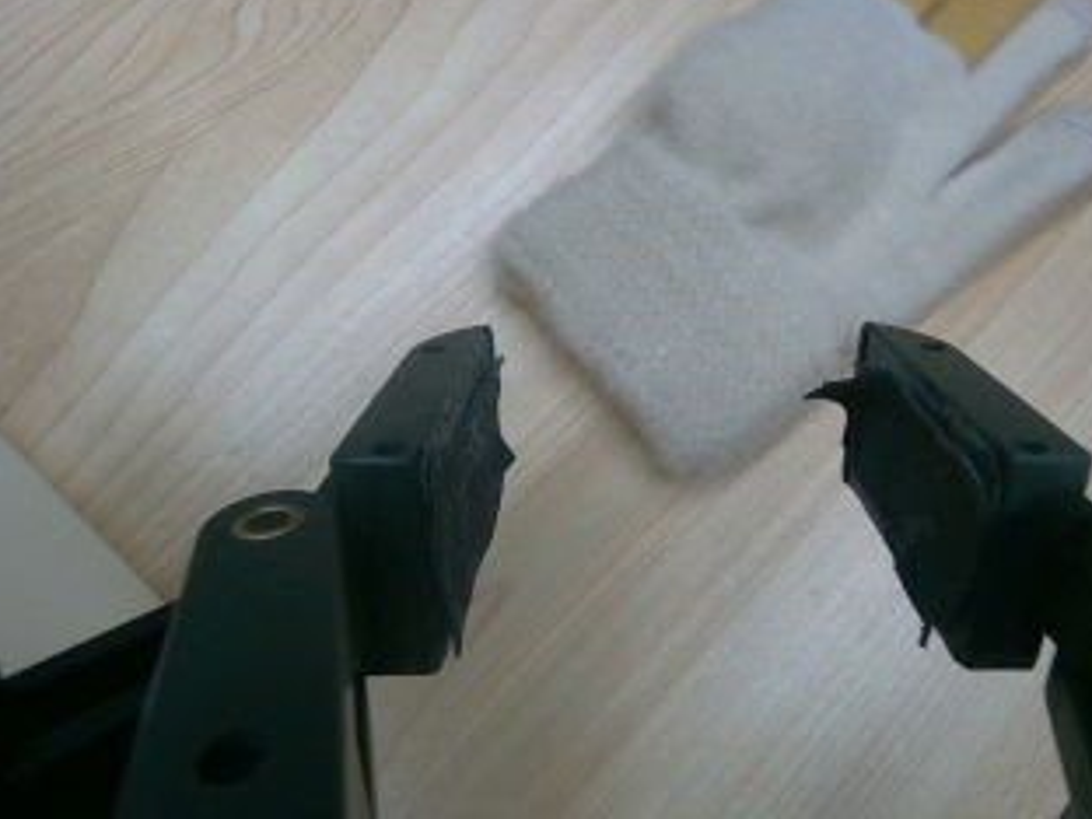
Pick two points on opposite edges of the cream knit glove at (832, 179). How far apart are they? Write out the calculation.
Actual span ≈ 8.8 cm
Endpoints: (709, 28), (933, 302)
Apparent span = √((933 − 709)² + (302 − 28)²) = 354 px
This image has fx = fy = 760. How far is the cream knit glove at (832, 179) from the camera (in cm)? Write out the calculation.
Distance = focal length × actual span / apparent span = 760 × 8.8 / 354 = 18.9 cm
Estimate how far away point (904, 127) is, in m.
0.197
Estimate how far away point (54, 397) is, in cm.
16.7
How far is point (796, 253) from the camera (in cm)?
18.4
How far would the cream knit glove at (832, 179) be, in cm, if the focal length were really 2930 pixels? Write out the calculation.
Distance = focal length × actual span / apparent span = 2930 × 8.8 / 354 = 72.8 cm
